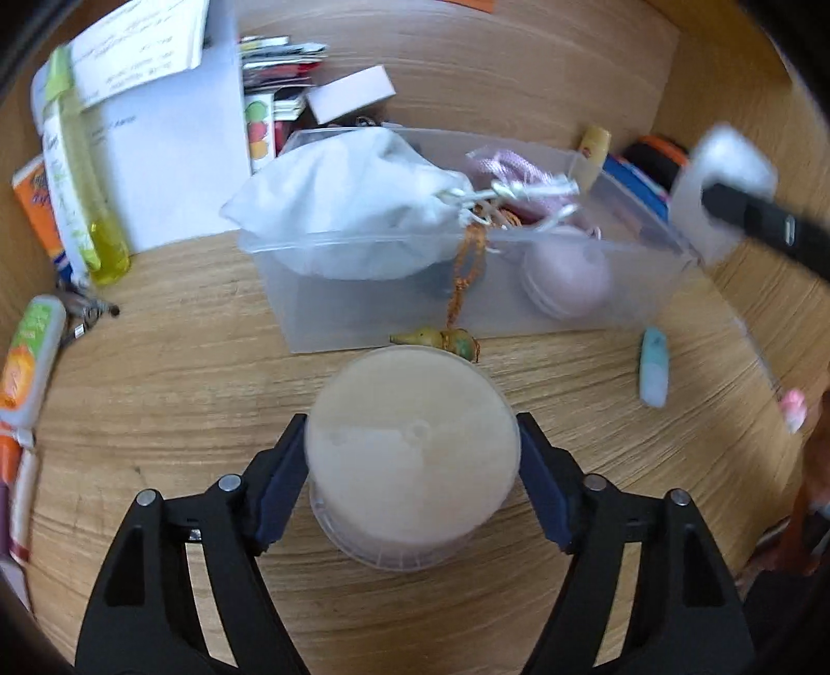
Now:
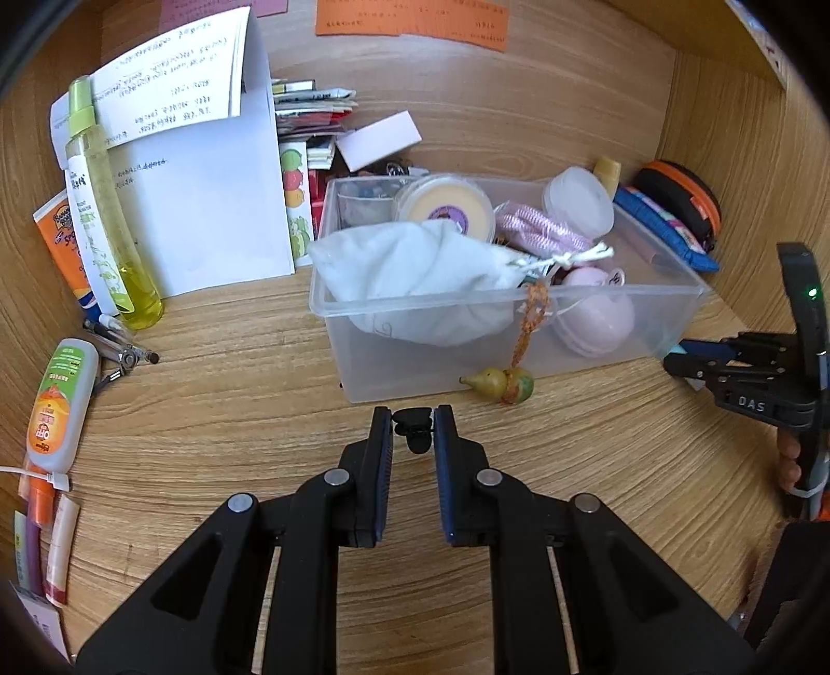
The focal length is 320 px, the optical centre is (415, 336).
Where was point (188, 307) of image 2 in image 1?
[154, 261]
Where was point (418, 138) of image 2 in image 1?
[391, 92]
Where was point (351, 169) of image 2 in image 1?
[320, 122]
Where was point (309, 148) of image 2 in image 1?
[276, 100]
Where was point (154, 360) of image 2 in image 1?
[115, 312]
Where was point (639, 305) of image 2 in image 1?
[615, 265]
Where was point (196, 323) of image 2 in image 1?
[158, 276]
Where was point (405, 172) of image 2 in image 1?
[376, 125]
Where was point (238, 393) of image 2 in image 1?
[186, 342]
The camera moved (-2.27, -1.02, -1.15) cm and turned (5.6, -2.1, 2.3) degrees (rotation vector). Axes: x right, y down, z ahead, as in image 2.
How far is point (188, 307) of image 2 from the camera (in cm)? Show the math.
In image 1: (154, 261)
Lens distortion: too large to triangulate
Estimated depth ≈ 22.0 cm
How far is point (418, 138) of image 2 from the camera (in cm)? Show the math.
In image 1: (391, 92)
Lens distortion: too large to triangulate
Estimated depth ≈ 24.7 cm
